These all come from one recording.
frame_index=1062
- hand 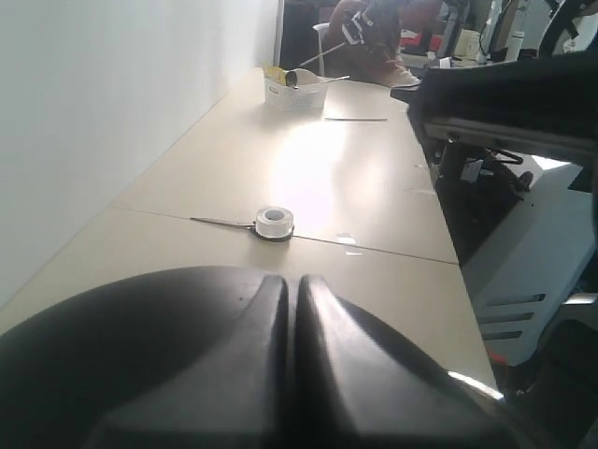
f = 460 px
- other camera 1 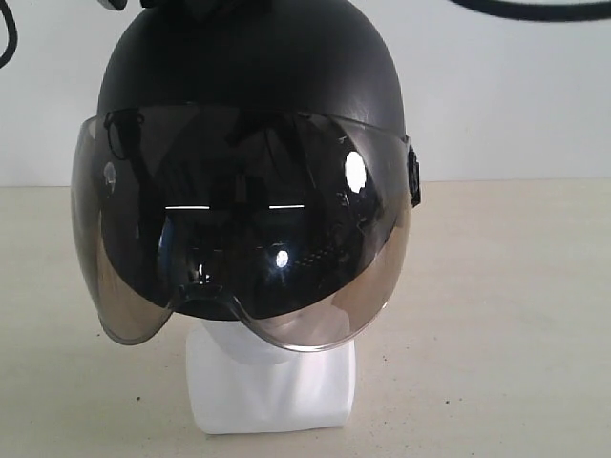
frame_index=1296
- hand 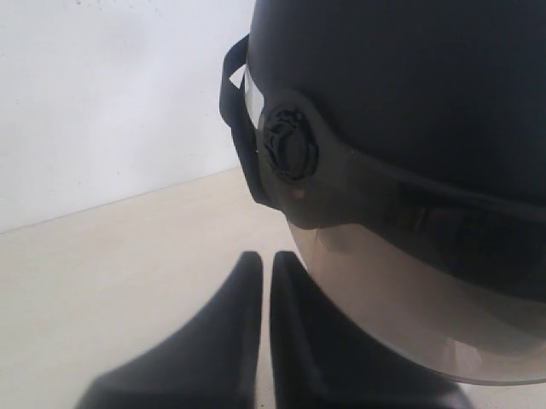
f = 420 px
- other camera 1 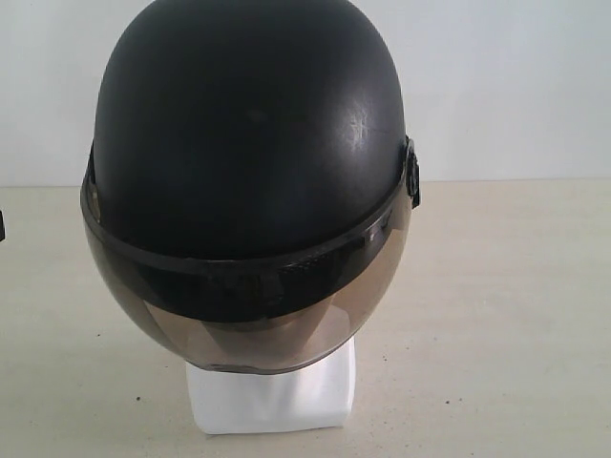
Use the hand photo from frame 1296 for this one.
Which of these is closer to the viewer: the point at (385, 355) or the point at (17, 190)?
the point at (385, 355)
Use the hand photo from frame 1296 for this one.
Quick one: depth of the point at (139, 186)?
0.59 meters
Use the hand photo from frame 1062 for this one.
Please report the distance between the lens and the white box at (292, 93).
1.42 meters
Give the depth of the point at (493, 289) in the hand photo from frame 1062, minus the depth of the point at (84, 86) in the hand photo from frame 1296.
0.87 meters
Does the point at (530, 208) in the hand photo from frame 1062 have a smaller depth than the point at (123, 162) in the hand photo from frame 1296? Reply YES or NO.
NO
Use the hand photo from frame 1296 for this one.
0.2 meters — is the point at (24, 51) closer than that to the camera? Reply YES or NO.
NO
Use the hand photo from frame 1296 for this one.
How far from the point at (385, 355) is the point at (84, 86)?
0.51 meters
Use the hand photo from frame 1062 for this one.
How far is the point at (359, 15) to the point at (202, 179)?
0.96 meters
